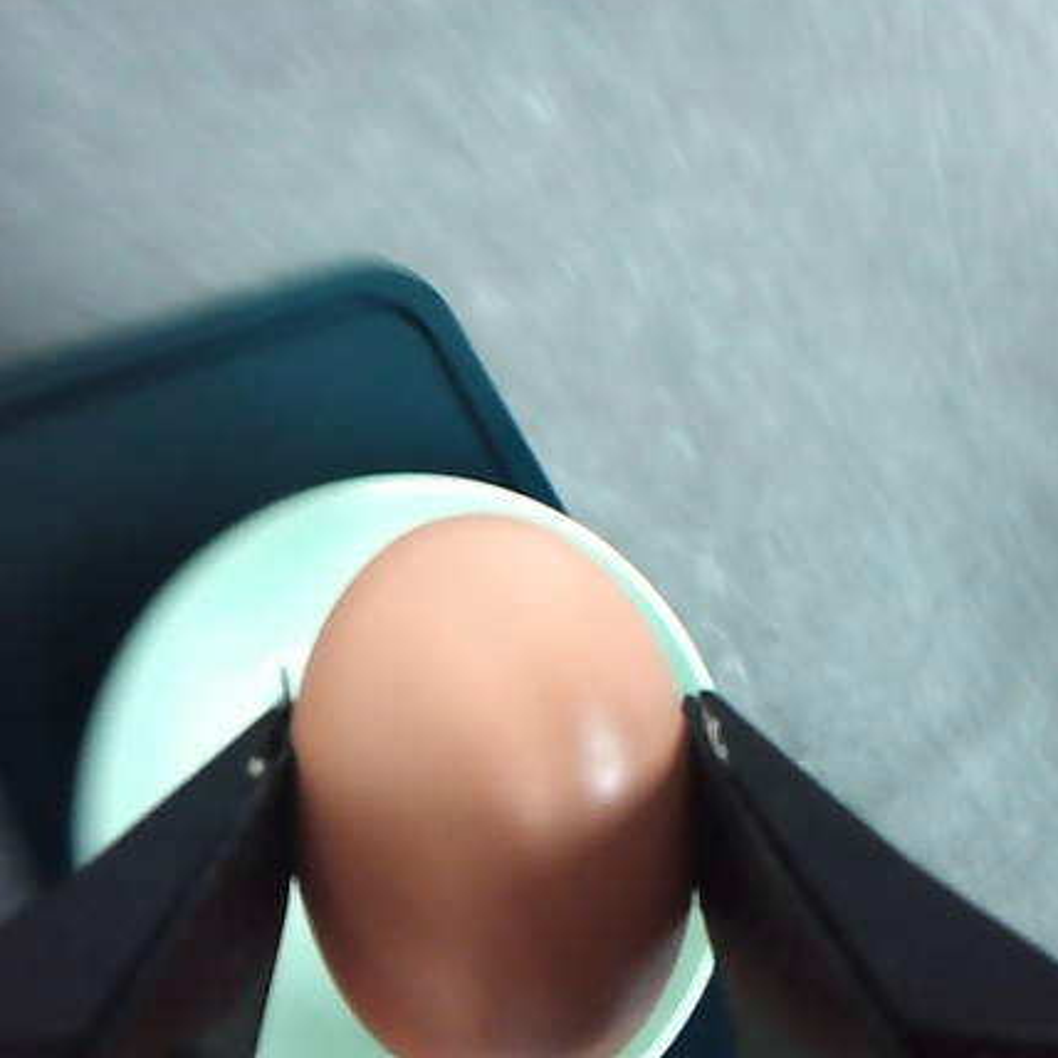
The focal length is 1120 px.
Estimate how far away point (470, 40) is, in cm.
40.6
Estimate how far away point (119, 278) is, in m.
0.323
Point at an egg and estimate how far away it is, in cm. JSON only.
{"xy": [490, 730], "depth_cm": 10.5}
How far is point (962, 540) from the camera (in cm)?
38.6
